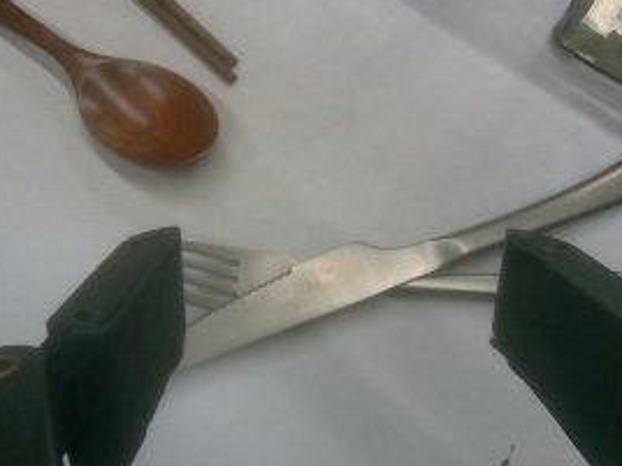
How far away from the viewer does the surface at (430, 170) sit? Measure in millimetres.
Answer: 200 millimetres or so.
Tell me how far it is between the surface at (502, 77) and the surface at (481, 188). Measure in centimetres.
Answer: Roughly 5.4 centimetres in a straight line.
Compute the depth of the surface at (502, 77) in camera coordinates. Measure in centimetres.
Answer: About 21.6 centimetres.
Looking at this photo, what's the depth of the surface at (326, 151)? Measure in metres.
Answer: That's 0.202 metres.
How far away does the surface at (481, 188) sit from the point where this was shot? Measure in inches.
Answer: Roughly 7.8 inches from the viewpoint.
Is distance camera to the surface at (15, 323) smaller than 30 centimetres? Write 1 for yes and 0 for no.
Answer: 1
